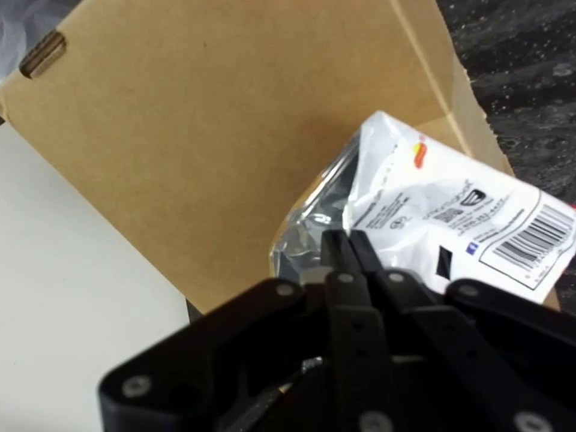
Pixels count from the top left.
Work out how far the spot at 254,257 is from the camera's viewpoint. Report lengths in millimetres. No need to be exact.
~272 millimeters

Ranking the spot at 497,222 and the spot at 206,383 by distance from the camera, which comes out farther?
the spot at 497,222

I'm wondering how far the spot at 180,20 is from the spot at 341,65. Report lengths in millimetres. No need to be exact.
~71 millimeters

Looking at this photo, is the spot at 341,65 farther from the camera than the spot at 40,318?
no

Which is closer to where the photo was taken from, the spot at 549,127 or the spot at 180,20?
the spot at 180,20

